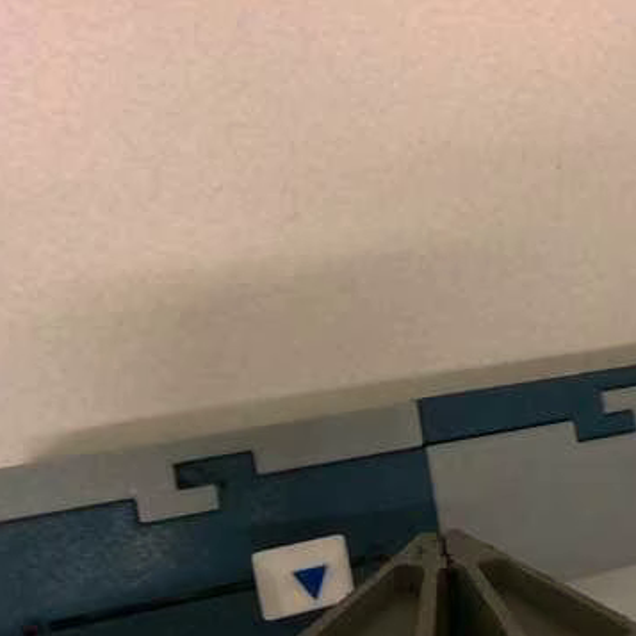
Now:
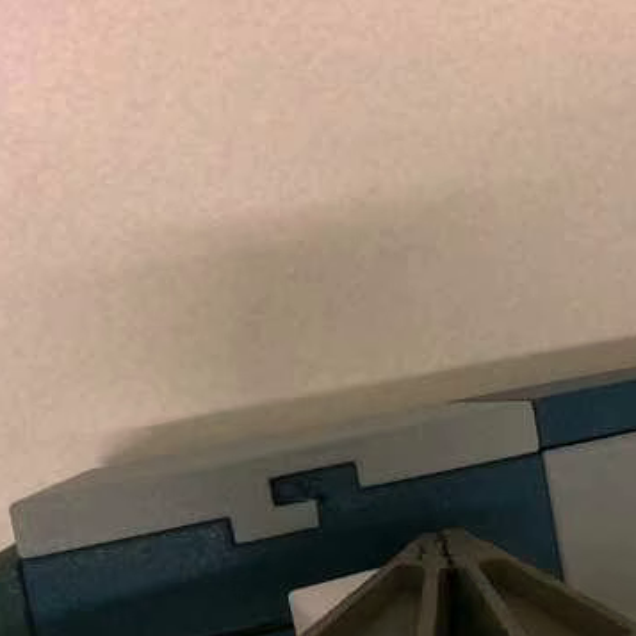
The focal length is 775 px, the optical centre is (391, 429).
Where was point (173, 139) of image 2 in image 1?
[105, 164]
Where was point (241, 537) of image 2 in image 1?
[145, 516]
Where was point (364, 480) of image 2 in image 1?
[261, 467]
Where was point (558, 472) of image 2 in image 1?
[440, 465]
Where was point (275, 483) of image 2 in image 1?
[178, 469]
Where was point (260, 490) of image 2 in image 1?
[165, 475]
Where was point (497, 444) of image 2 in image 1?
[385, 438]
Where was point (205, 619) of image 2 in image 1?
[109, 592]
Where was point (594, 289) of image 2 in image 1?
[497, 315]
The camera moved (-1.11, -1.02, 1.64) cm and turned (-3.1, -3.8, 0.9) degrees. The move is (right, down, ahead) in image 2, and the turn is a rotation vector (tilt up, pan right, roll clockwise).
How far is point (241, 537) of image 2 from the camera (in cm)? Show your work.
Match in image 1: (145, 516)
Lens distortion: small
Corrected for the turn = (145, 516) rotated by (3.1, 3.8, -0.9) degrees = (203, 476)
Parallax in y = 476 − 537 = -61 px
Pixels from centre = 476 − 429 = 47 px
Depth = (focal length × move down − pixels from centre × move ahead) ÷ parallax = (775 × (-1.02) − 47 × 1.64) ÷ (-61) = (-790.5 − 77.08) ÷ (-61) = -867.58 ÷ (-61) = 14.2 cm
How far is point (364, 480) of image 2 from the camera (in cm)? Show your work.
Match in image 1: (261, 467)
Lens distortion: small
Corrected for the turn = (261, 467) rotated by (3.1, 3.8, -0.9) degrees = (314, 426)
Parallax in y = 426 − 480 = -54 px
Pixels from centre = 426 − 429 = -3 px
Depth = (focal length × move down − pixels from centre × move ahead) ÷ parallax = (775 × (-1.02) − (-3) × 1.64) ÷ (-54) = (-790.5 − (-4.92)) ÷ (-54) = -785.58 ÷ (-54) = 14.5 cm
